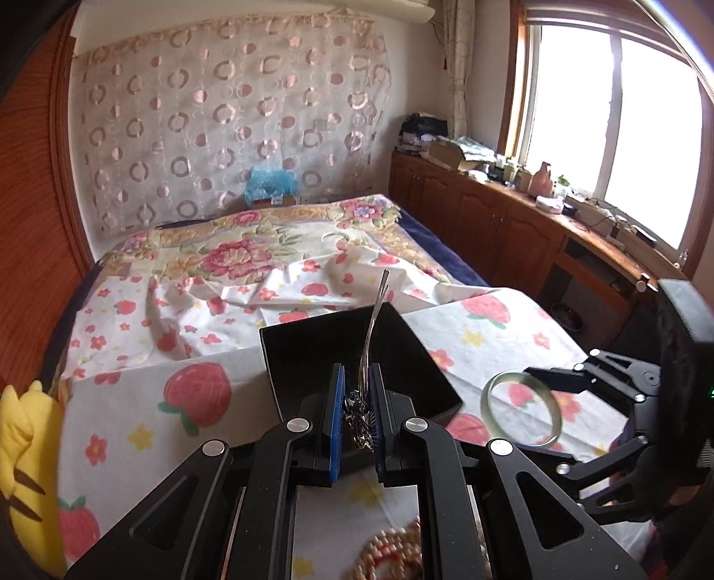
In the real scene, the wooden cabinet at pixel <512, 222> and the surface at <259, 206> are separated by 1.5 m, point to point.
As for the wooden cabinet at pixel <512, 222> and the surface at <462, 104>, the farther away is the surface at <462, 104>.
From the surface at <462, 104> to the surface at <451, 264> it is 1.5 m.
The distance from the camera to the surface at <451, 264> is 1.0 m.
